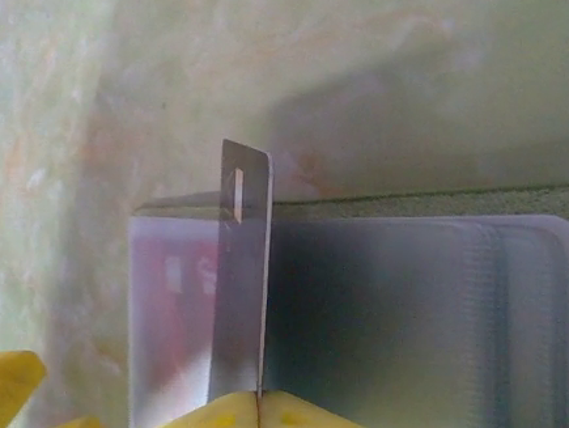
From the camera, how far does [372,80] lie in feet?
0.384

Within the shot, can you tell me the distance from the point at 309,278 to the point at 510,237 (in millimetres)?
48

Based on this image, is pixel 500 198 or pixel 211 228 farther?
pixel 211 228

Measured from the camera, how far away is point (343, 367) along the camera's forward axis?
116mm

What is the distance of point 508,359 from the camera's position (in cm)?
9.1

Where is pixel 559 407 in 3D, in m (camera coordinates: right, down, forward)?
(0.045, 0.032, 0.086)

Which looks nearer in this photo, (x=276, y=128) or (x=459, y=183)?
(x=459, y=183)

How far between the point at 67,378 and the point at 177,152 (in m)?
0.138

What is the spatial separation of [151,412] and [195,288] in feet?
0.179

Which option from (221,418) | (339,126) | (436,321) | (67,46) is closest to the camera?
(221,418)

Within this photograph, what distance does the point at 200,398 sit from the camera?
157 mm

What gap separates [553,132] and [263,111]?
7.5 centimetres

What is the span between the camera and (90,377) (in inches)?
8.62

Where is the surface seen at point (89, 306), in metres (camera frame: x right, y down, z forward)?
(-0.087, 0.041, 0.221)

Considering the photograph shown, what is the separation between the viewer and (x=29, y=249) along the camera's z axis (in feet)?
0.913

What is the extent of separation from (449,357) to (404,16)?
71 mm

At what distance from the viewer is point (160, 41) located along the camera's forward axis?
0.594 feet

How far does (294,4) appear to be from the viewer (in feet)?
0.441

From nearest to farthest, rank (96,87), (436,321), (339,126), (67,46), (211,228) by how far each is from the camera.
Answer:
(436,321) → (339,126) → (211,228) → (96,87) → (67,46)

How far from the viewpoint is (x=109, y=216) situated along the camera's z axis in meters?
0.208

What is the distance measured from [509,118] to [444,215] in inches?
0.86

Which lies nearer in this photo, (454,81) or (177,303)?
(454,81)

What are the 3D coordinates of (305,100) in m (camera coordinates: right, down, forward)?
(0.005, -0.029, 0.131)
